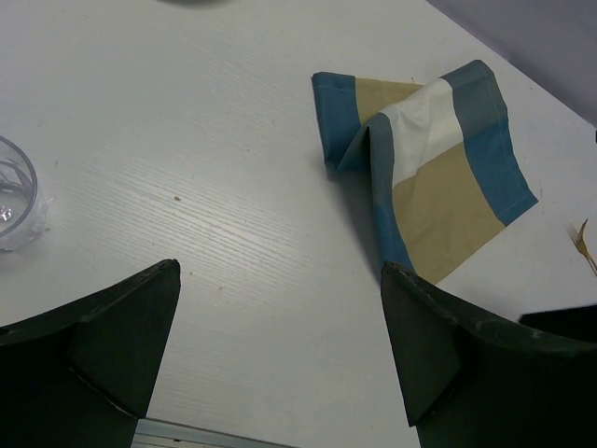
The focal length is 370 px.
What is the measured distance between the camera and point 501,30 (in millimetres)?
649

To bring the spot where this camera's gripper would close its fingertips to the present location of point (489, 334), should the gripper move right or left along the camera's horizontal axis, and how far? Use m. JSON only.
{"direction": "right", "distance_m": 0.046}

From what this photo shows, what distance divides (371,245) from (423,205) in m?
0.110

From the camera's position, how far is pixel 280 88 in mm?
463

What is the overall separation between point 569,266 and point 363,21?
54.3cm

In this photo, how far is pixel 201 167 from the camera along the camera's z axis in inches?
15.86

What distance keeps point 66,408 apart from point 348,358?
39.0 centimetres

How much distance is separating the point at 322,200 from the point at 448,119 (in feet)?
0.852

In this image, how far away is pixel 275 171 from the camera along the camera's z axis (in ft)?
1.438

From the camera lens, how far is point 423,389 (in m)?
0.099

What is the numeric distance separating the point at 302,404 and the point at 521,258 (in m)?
0.432

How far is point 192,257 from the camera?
0.382 m

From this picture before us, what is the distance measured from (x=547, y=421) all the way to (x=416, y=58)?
2.038ft

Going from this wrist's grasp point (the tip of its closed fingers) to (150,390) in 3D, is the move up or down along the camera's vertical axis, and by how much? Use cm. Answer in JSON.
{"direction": "down", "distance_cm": 3.7}

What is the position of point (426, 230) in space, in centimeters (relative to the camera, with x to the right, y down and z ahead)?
(18.9, 0.3, 51.1)

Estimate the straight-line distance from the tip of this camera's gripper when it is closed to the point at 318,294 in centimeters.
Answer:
29.1

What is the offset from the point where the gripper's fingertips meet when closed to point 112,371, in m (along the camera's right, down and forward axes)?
(-0.042, 0.021, -0.053)

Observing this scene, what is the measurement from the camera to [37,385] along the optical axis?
0.224ft

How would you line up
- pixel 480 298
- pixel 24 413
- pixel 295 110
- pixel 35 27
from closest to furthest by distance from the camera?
1. pixel 24 413
2. pixel 35 27
3. pixel 295 110
4. pixel 480 298

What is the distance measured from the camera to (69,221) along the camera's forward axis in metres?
0.343

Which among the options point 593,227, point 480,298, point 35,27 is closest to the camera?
point 35,27

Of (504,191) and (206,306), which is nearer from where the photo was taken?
(206,306)

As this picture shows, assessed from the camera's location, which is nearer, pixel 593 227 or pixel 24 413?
pixel 24 413

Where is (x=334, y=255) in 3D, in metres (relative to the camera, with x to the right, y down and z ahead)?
(0.052, 0.034, 0.449)

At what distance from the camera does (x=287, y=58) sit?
477 millimetres

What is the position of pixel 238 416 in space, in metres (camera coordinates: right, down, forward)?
(-0.054, 0.192, 0.370)

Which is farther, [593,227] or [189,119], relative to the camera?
[593,227]
